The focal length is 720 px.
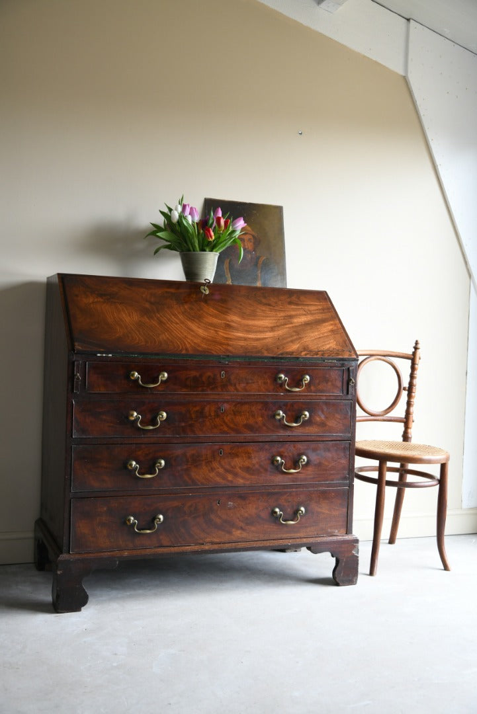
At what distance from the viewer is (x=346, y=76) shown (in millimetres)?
3635

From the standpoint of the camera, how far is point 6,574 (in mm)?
2959

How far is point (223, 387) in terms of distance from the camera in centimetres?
274

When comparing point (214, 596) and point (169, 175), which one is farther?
point (169, 175)

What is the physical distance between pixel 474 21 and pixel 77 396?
2768mm

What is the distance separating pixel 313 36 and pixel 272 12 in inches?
9.2

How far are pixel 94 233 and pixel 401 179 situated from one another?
1.64m

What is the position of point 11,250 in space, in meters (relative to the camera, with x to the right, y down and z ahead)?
(-0.97, -0.46, 3.07)

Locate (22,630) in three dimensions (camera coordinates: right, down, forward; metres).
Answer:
(-0.72, 0.91, 2.40)

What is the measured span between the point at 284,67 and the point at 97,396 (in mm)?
1959

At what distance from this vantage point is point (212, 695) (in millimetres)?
2008

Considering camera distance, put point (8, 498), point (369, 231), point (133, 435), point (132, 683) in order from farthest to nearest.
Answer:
point (369, 231), point (8, 498), point (133, 435), point (132, 683)

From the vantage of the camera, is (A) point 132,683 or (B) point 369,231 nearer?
(A) point 132,683

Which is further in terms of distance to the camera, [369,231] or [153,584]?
[369,231]

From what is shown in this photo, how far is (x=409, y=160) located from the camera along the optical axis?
12.4 feet

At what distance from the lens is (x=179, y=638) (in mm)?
2381

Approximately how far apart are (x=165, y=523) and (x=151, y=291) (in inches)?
34.9

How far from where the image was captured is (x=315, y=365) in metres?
2.87

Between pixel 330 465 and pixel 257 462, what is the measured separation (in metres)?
0.32

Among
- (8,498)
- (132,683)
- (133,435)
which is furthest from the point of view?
(8,498)

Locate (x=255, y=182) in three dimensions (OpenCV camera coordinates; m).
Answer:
(0.08, -0.84, 3.47)

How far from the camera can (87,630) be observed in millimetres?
2422

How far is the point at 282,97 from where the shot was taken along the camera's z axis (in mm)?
3520
